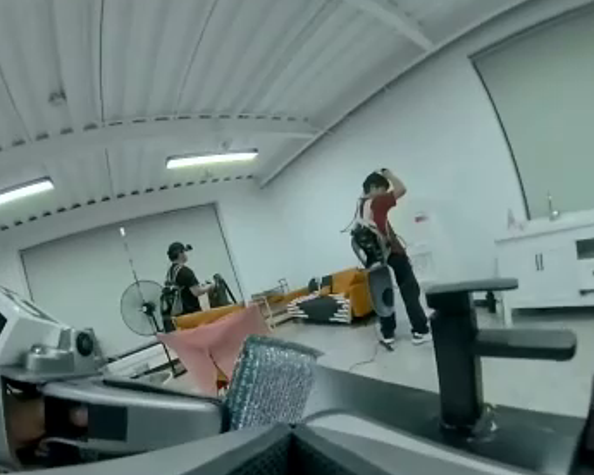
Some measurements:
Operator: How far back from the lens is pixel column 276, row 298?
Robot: roughly 4560 mm
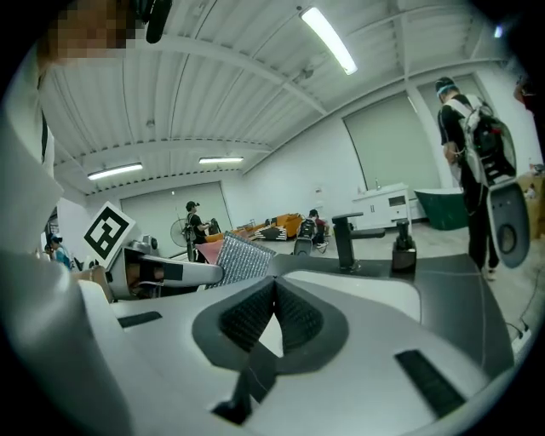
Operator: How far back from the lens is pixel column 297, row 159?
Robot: roughly 3293 mm
